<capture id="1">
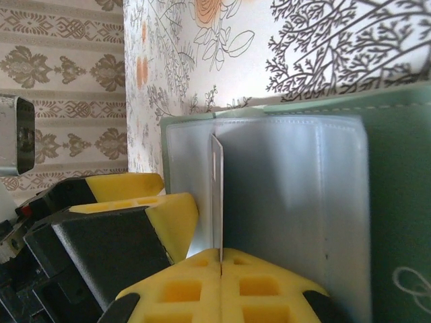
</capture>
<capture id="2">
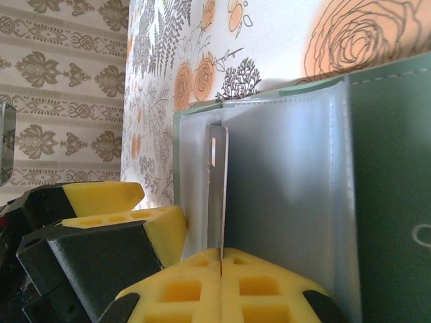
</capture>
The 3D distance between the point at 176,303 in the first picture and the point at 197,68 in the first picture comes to 4.9 inches.
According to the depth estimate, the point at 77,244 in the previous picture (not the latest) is 4.1 inches from the camera.
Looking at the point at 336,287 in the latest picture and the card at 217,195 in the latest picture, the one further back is the card at 217,195 in the latest picture.
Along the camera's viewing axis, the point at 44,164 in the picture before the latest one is 19.9 inches out.
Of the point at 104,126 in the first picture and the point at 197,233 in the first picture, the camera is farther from the point at 104,126 in the first picture.
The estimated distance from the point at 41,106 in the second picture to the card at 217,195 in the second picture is 21.7 inches.
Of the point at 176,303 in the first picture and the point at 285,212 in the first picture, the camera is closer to the point at 176,303 in the first picture.
